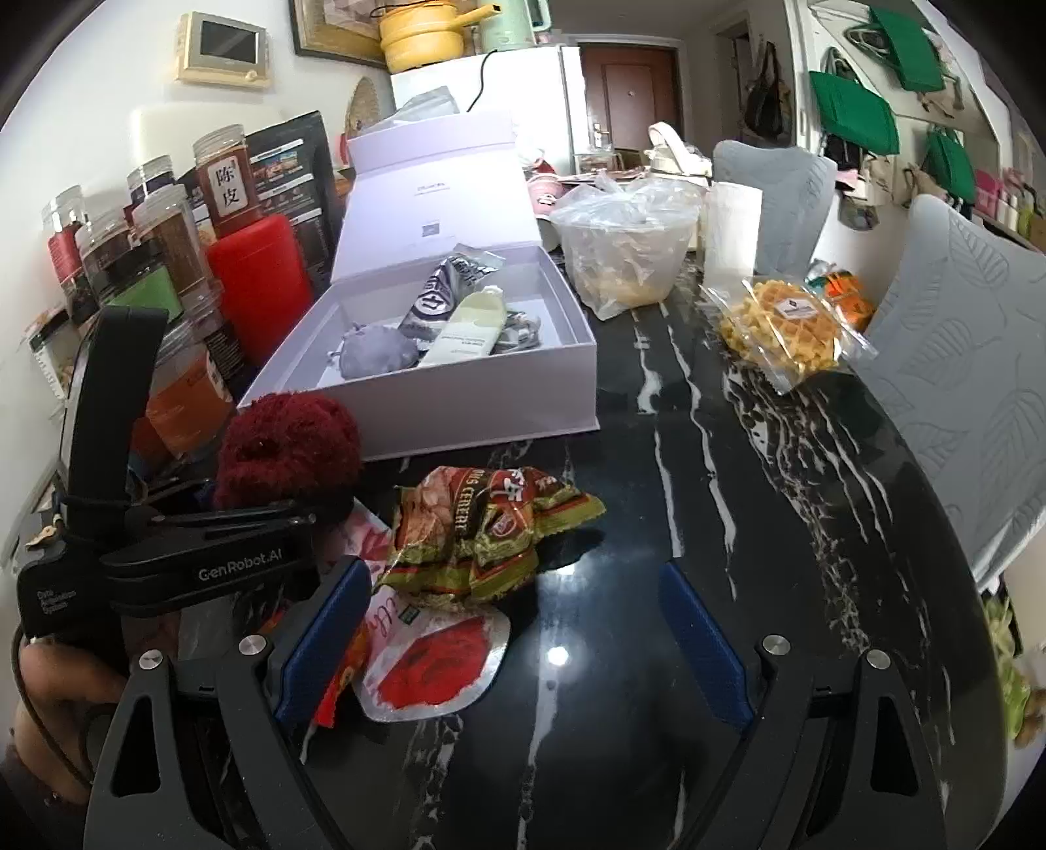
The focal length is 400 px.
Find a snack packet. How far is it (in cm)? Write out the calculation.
Pixel: (466, 529)
Edge pixels: (492, 599), (493, 469)
Apparent span = √((493 − 492)² + (599 − 469)²) = 130 px
Physical span ≈ 5.0 cm
Distance from the camera = focal length × physical span / apparent span = 400 × 5.0 / 130 = 15.4 cm
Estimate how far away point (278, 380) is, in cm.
25.6
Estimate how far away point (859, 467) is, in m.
0.186
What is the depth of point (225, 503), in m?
0.159
